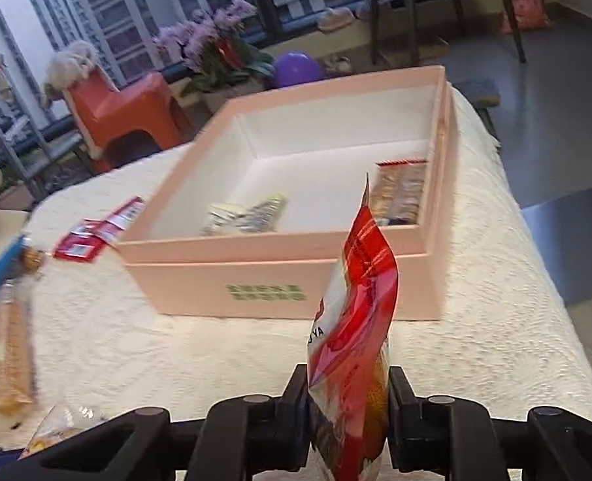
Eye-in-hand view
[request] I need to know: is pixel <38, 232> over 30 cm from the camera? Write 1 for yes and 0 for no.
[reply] 1
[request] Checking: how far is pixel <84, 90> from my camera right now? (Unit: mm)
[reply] 1723 mm.
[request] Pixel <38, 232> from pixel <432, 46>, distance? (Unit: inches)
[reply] That's roughly 70.3 in.
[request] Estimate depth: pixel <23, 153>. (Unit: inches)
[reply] The camera is 88.8 in from pixel <23, 153>.
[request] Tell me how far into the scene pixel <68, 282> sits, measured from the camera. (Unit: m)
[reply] Looks like 0.419 m.
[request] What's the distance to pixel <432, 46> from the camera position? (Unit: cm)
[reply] Around 186.7 cm.
